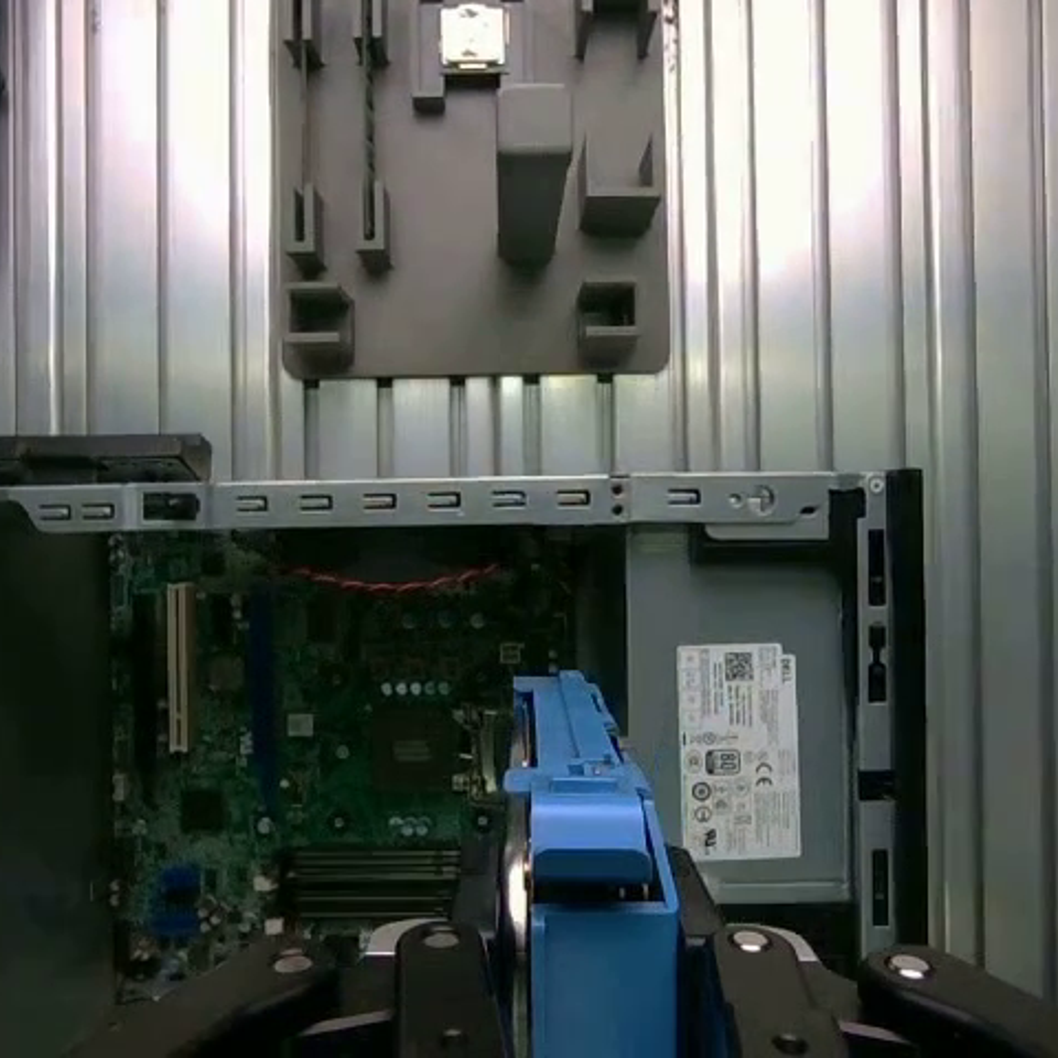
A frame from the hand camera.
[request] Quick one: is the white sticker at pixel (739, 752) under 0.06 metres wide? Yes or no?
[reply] yes
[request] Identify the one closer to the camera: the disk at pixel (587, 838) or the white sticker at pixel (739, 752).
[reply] the disk
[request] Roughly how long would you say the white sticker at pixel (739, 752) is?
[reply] approximately 0.077 metres
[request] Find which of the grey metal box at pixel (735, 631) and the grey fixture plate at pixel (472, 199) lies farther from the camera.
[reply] the grey fixture plate
